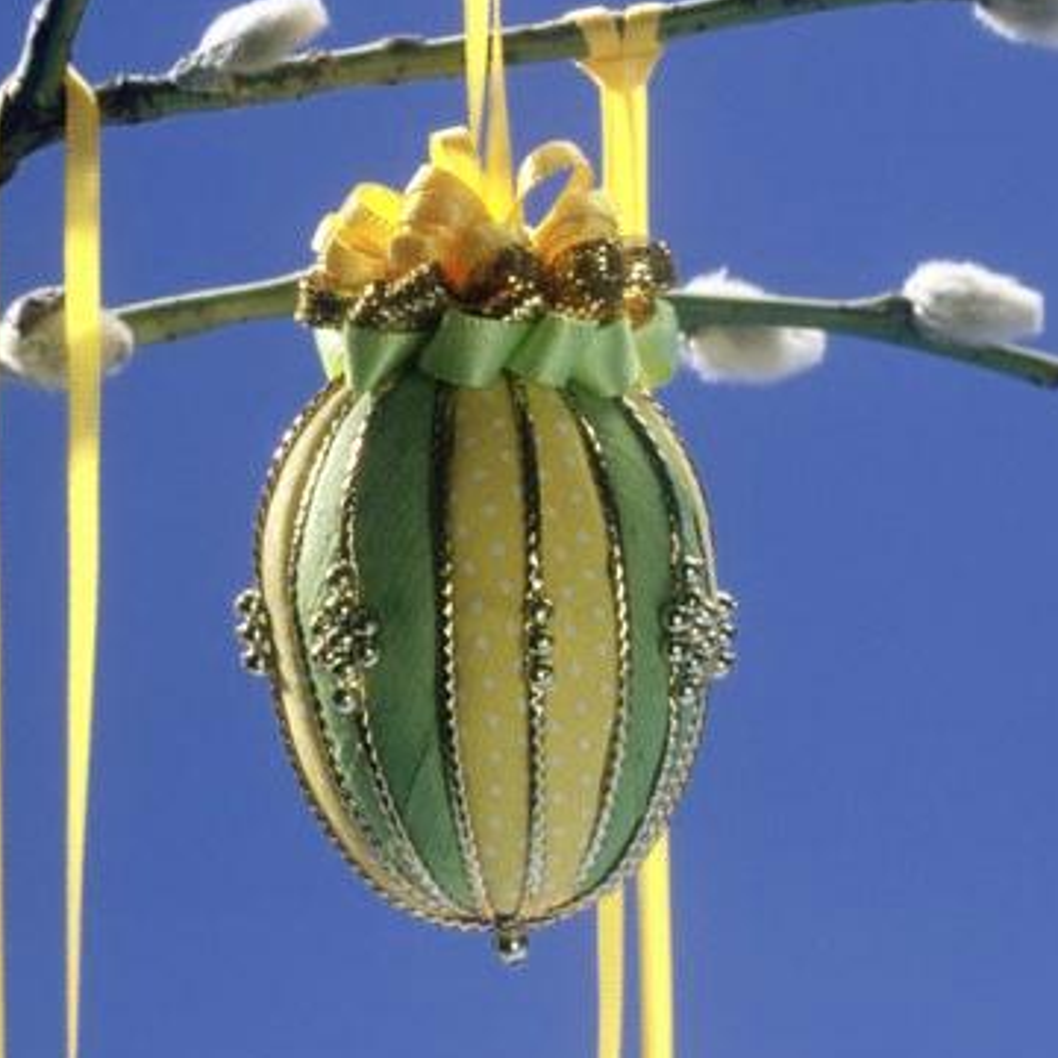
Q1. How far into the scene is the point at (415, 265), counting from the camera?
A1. 715 mm

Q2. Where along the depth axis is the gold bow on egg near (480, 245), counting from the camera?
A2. 715 mm

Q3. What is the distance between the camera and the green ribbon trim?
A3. 714 mm

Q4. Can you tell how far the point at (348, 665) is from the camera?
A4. 717 mm

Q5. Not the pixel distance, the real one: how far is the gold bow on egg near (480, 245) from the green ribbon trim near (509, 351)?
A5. 14 mm

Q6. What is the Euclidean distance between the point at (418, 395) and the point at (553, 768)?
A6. 52 mm

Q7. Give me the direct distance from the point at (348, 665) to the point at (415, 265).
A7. 53 mm

